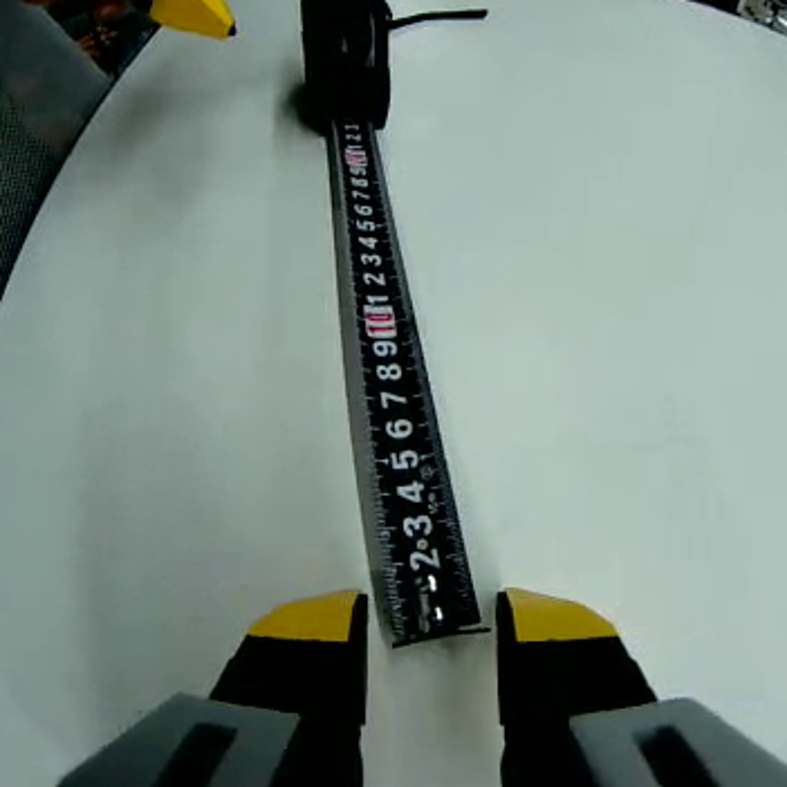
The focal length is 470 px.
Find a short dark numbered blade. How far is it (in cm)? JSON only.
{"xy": [406, 489], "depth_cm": 13.1}
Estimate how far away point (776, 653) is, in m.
0.11
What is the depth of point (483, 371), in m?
0.16
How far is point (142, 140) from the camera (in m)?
0.24
